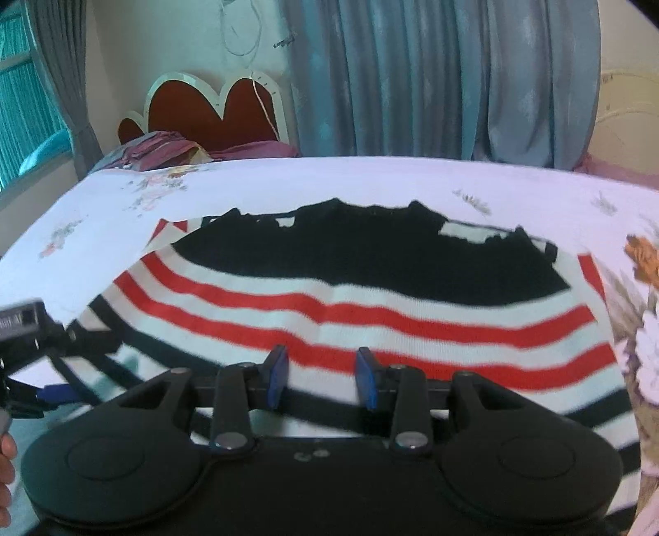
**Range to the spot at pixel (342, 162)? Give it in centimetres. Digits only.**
47.0

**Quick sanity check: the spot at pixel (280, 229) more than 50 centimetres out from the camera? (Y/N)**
N

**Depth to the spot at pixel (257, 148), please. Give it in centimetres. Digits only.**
153.0

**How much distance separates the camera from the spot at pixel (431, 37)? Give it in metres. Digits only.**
0.968

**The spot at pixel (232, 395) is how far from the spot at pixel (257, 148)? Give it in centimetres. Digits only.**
166.8

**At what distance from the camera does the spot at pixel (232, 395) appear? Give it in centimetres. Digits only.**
7.6

